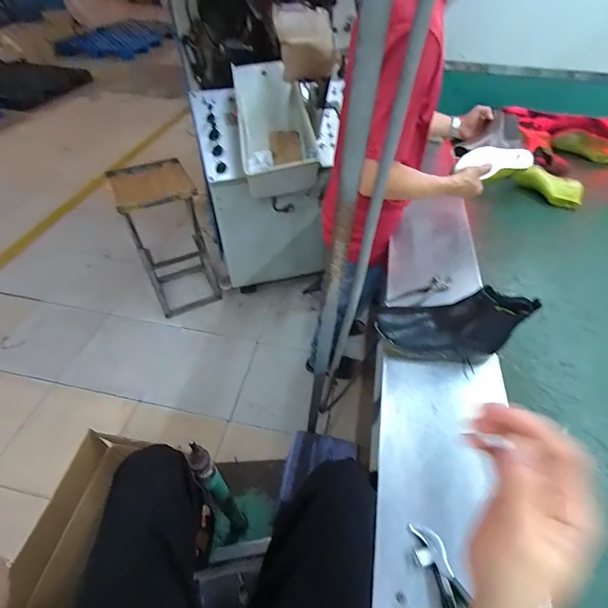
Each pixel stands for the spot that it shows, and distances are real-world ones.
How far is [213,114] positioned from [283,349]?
1057 mm

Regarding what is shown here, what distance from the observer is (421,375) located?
0.670m

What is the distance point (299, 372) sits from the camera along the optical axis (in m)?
1.609

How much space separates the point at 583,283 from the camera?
859mm

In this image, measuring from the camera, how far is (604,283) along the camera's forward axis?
853 millimetres

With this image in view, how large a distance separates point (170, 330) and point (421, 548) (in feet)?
4.943

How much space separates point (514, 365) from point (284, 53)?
0.985m

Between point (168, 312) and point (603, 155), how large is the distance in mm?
2136

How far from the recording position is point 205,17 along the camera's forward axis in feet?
3.982

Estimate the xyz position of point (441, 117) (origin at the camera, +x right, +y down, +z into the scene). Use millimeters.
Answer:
(425, -577, 1015)

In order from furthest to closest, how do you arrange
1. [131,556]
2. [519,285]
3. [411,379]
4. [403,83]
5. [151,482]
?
[519,285], [411,379], [151,482], [131,556], [403,83]

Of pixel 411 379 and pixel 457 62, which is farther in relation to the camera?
pixel 457 62

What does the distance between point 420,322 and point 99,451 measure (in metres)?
1.023

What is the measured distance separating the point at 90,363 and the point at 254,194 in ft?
3.760

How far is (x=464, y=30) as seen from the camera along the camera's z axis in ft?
3.723

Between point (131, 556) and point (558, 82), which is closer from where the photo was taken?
point (131, 556)

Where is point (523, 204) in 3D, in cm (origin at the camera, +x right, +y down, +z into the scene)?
(82.2, -37.3, 123.1)

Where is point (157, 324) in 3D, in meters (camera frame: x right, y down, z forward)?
(-0.759, 0.104, 1.701)

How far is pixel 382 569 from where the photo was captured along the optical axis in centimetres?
44.8

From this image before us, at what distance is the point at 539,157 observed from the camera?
4.096 feet

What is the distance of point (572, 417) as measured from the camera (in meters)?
0.624

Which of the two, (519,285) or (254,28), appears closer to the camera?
(519,285)

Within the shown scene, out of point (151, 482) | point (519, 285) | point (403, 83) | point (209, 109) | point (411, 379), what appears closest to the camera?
point (403, 83)
